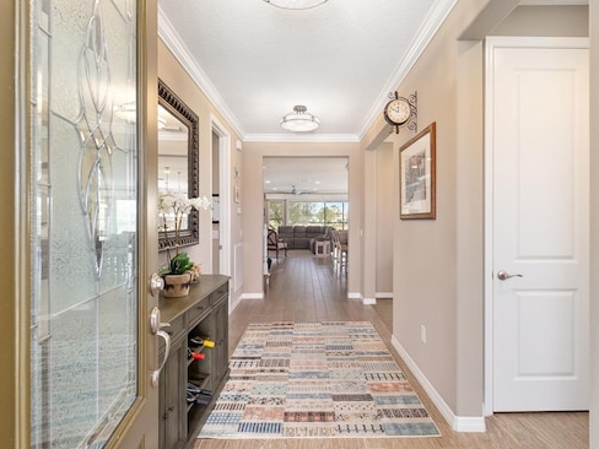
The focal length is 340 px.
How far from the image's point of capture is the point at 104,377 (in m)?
0.78

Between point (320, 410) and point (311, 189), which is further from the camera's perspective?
point (311, 189)

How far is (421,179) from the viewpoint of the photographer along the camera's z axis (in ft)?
8.06

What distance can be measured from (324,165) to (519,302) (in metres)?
6.59

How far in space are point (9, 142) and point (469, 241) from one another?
1.99 m

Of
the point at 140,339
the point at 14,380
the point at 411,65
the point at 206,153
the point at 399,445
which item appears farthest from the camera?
the point at 206,153

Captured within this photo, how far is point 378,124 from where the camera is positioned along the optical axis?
388cm

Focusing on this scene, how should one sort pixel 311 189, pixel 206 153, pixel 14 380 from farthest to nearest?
pixel 311 189 > pixel 206 153 > pixel 14 380

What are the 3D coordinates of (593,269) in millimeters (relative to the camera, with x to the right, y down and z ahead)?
(940, 143, 1058)

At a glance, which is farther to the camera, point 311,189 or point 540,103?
point 311,189

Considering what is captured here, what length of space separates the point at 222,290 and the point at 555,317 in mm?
2157

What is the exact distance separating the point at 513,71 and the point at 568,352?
5.74 ft

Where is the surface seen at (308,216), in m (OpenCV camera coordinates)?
(0.45, -0.36, 15.74)

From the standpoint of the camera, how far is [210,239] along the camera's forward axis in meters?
3.48

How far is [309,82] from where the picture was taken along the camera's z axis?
3210 mm

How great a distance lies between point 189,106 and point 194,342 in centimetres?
193

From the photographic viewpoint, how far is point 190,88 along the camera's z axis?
2.97 m

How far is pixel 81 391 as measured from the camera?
69 centimetres

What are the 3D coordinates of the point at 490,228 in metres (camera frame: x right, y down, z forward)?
(1.15, 0.03, 2.02)

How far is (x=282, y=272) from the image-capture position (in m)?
7.87

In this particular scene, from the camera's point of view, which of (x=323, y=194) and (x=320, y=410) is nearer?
(x=320, y=410)

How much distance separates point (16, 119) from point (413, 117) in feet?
8.41

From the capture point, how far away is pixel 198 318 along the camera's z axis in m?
1.89
